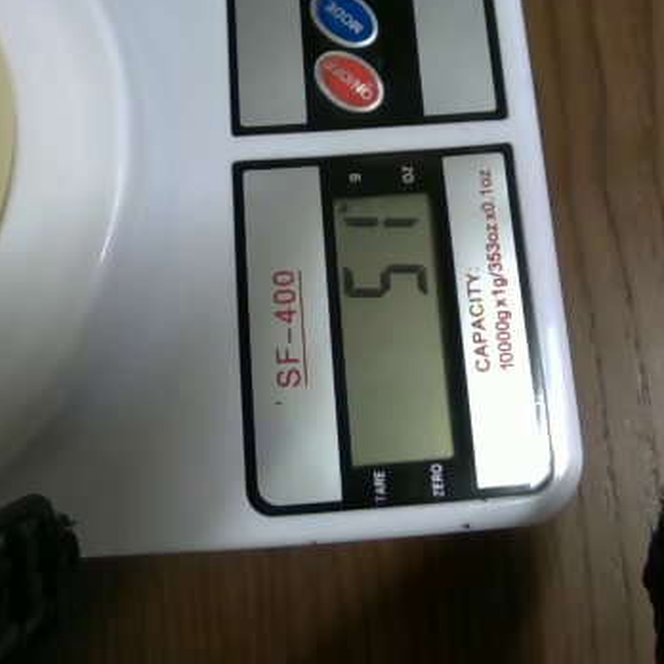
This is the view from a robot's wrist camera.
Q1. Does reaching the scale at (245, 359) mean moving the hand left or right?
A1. left

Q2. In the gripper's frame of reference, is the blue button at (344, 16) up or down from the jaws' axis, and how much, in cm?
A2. up 7 cm

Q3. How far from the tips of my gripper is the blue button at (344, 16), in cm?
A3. 10 cm

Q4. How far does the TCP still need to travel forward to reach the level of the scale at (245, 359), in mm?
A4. 30 mm

